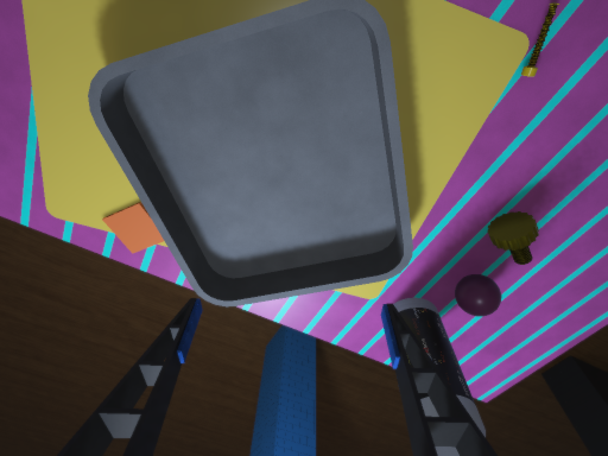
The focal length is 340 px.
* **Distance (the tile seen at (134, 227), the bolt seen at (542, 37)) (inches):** 14.7
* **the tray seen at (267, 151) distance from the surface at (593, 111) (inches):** 10.3
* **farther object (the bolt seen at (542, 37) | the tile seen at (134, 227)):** tile
